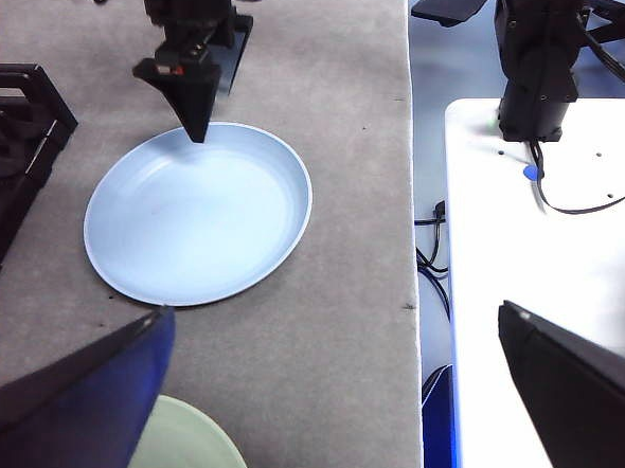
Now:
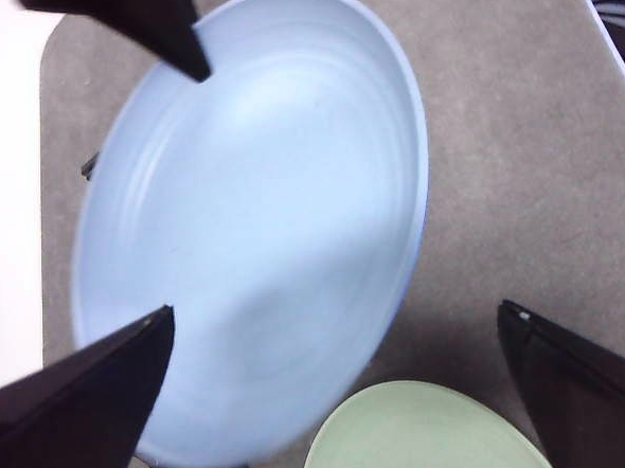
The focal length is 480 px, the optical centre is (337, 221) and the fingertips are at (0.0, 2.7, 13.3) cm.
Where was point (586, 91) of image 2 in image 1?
[390, 254]
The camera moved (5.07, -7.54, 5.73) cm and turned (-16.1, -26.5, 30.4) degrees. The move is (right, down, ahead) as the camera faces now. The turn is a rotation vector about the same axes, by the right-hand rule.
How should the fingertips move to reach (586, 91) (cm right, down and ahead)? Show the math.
In image 1: (390, 254)
Lens distortion: small
Without the rotation = (390, 254) rotated by (16.1, 26.5, -30.4) degrees = (614, 8)
Shift in y = 8 - 91 = -83 px
Pixels from centre = 8 - 221 = -213 px
Depth = (focal length · move down - pixels from centre · move ahead) / shift = (480 · (-7.54) - (-213) · 5.73) / (-83) = (-3619.2 - (-1220.49)) / (-83) = -2398.71 / (-83) = 28.9 cm
Right of the camera = (x - centre x) · depth / focal length = (586 - 337) · 28.9 / 480 = 15.0 cm
Down from the camera = (y - centre y) · depth / focal length = (91 - 221) · 28.9 / 480 = -7.8 cm
Offset = (right, down, depth) - fingertips = (15.0, -7.8, 28.9) - (0.0, 2.7, 13.3) = (15.0, -10.5, 15.6) cm
Would the fingertips close on that exact spot? no
